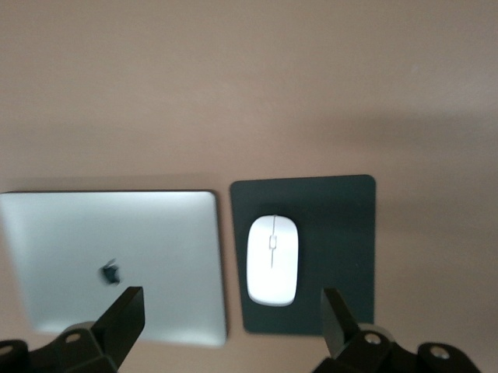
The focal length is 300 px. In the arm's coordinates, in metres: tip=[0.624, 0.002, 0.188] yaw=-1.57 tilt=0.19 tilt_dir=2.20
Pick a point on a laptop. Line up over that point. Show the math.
Laptop: pixel (117, 260)
Going straight down, the gripper lands at: (268, 210)
Offset right in the image ≈ -0.198 m
Offset up in the image ≈ -0.071 m
Image right, in the arm's axes = (cos(yaw), sin(yaw)) = (cos(-1.57), sin(-1.57)) = (0.001, -1.000)
Image up, in the arm's axes = (-sin(yaw), cos(yaw)) = (1.000, 0.001)
Move = offset right × image right + offset up × image up = -0.198 × (0.001, -1.000) + (-0.071) × (1.000, 0.001) = (-0.071, 0.198) m
Target = tip + move = (0.624, 0.002) + (-0.071, 0.198) = (0.553, 0.200) m
Distance to move = √((-0.071)² + 0.198²) = 0.210 m
Lined up already (within 0.02 m)? 0.210 ≥ 0.02, so no
